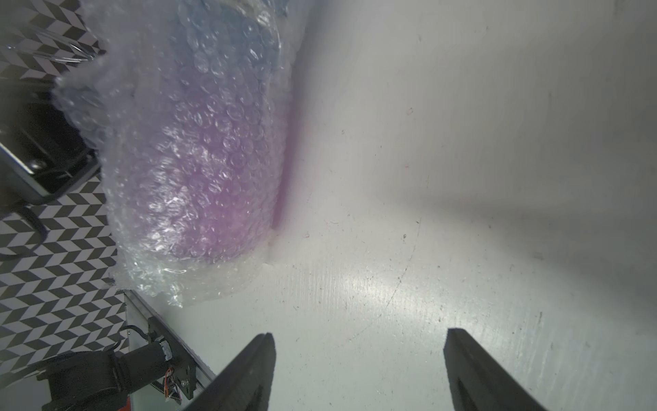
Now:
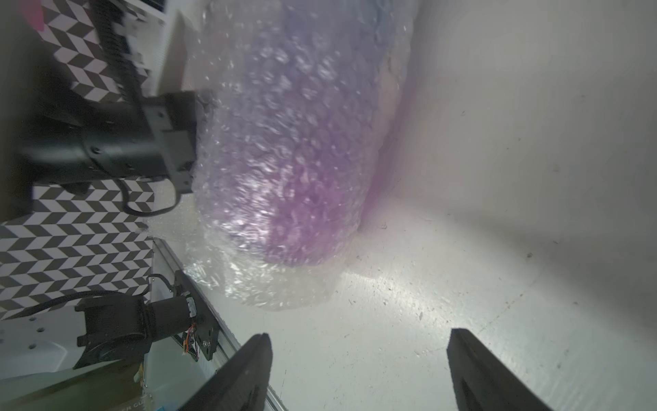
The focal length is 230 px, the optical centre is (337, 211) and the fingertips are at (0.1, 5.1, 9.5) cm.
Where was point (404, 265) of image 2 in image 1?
[326, 265]
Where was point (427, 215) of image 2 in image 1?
[334, 218]
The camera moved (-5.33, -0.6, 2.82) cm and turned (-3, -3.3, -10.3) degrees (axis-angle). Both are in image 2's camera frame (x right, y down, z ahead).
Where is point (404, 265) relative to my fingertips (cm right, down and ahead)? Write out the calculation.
Same point in image 1: (326, 265)
Lens distortion: small
Without the rotation = (326, 265) rotated by (3, 3.3, 10.3) degrees = (331, 251)
Shift in x = 331 - 404 = -73 px
Pixels from centre = 331 - 337 = -6 px
Depth = (focal length × move right - pixels from centre × move ahead) / shift = (230 × (-5.33) - (-6) × 2.82) / (-73) = (-1225.9 - (-16.92)) / (-73) = -1208.98 / (-73) = 16.6 cm
Right of the camera ≈ 4.8 cm
Down from the camera ≈ 3.6 cm
From the fingertips = (right, down, depth) - fingertips = (4.8, 3.6, 16.6) - (0.1, 5.1, 9.5) = (4.7, -1.5, 7.1) cm
Would closing now pinch that exact spot? no
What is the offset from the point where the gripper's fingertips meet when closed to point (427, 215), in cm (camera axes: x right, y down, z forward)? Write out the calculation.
Same point in image 1: (334, 218)
Lens distortion: small
Without the rotation = (334, 218) rotated by (3, 3.3, 10.3) degrees = (347, 207)
Shift in x = 347 - 427 = -80 px
Pixels from centre = 347 - 337 = 10 px
Depth = (focal length × move right - pixels from centre × move ahead) / shift = (230 × (-5.33) - 10 × 2.82) / (-80) = (-1225.9 - 28.2) / (-80) = -1254.1 / (-80) = 15.7 cm
Right of the camera = (x - centre x) × depth / focal length = (427 - 337) × 15.7 / 230 = 6.1 cm
Down from the camera = (y - centre y) × depth / focal length = (215 - 211) × 15.7 / 230 = 0.3 cm
From the fingertips = (right, down, depth) - fingertips = (6.1, 0.3, 15.7) - (0.1, 5.1, 9.5) = (6.0, -4.8, 6.2) cm
Would closing now pinch that exact spot? no
